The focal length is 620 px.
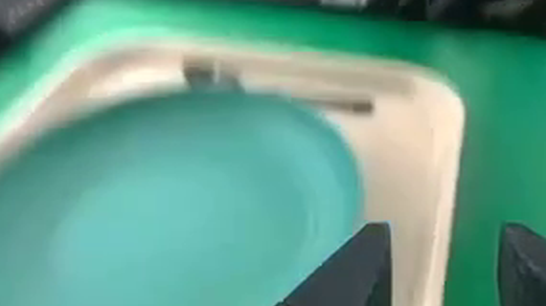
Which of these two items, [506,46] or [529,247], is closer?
[529,247]

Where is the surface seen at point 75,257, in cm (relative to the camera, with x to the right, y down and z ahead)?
(-12.7, 6.9, 44.3)

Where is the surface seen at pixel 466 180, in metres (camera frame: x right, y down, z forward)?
(0.158, 0.023, 0.488)

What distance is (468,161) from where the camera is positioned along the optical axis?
1.653 feet

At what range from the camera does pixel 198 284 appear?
42.1 cm

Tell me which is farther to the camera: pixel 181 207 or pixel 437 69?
pixel 437 69

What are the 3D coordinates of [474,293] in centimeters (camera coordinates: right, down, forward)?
(13.6, 9.6, 40.5)

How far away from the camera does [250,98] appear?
52.1 cm

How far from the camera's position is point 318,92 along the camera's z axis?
1.930 feet

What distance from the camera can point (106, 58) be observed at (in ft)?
2.050

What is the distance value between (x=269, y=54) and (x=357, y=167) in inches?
7.96

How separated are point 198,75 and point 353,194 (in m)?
0.247

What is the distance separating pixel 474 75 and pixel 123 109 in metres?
0.330

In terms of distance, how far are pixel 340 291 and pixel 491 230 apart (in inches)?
15.75

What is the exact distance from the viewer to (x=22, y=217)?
448mm

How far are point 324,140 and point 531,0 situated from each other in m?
0.325

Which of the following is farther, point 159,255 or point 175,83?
point 175,83

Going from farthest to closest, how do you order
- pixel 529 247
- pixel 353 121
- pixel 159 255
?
pixel 353 121 → pixel 159 255 → pixel 529 247

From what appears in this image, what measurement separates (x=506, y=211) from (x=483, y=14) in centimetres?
28.4

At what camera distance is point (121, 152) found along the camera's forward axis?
20.02 inches

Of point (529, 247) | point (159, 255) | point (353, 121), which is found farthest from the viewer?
point (353, 121)

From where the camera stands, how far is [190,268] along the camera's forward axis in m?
0.431

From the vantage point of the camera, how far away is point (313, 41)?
66.8cm
